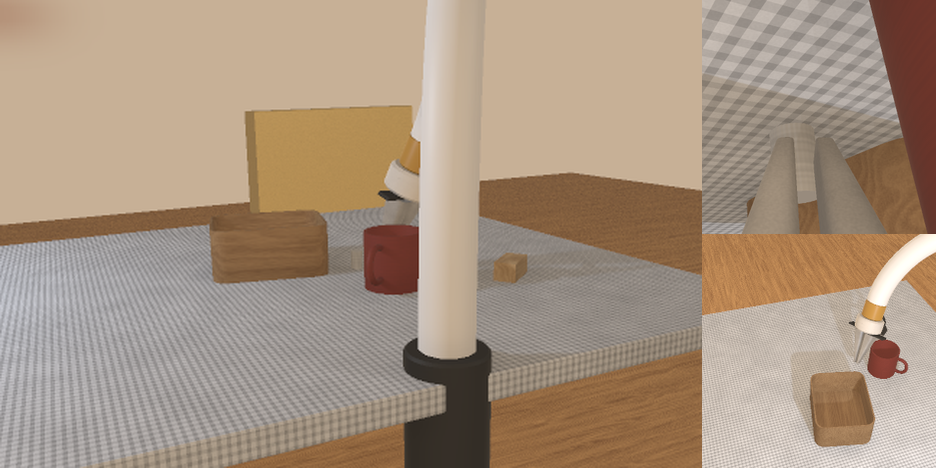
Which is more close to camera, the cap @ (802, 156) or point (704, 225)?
The cap @ (802, 156) is nearer the lens.
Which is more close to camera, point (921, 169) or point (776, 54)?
Point (921, 169) is nearer the lens.
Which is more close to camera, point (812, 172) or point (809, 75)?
Point (809, 75) is nearer the lens.
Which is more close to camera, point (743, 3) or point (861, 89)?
Point (743, 3) is nearer the lens.
